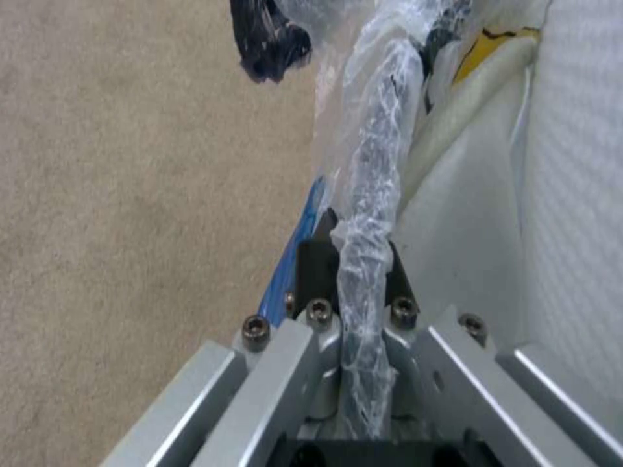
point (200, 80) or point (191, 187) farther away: point (200, 80)
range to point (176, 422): 6 centimeters
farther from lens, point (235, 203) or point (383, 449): point (235, 203)
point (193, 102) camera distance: 53 centimeters
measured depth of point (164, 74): 54 centimeters
